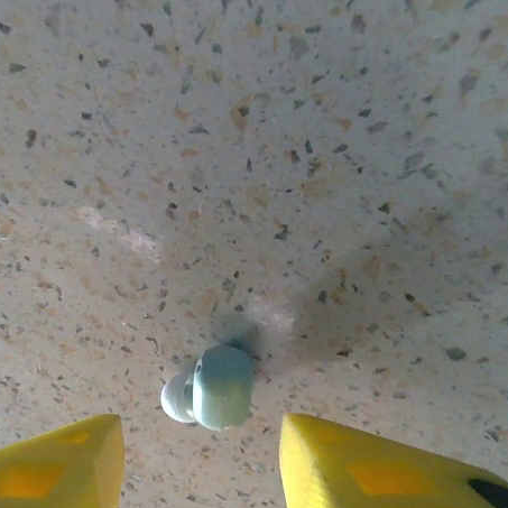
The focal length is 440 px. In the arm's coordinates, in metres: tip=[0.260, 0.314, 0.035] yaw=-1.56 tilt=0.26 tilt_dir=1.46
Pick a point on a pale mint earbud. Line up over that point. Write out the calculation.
Pale mint earbud: pixel (211, 397)
Spot straight below the gripper: (211, 405)
Error right in the picture ≈ 0.000 m
Error up in the picture ≈ 0.002 m
Picture right, in the arm's axes = (cos(yaw), sin(yaw)) = (cos(-1.56), sin(-1.56)) = (0.011, -1.000)
Picture up, in the arm's axes = (-sin(yaw), cos(yaw)) = (1.000, 0.011)
Move = error right × picture right + error up × picture up = 0.000 × (0.011, -1.000) + 0.002 × (1.000, 0.011) = (0.002, 0.000) m
Goal = tip + move = (0.260, 0.314) + (0.002, 0.000) = (0.262, 0.314) m
Length of the move = √(0.002² + 0.000²) = 0.002 m
Lined up to begin with (within 0.02 m)? 0.002 < 0.02, so yes
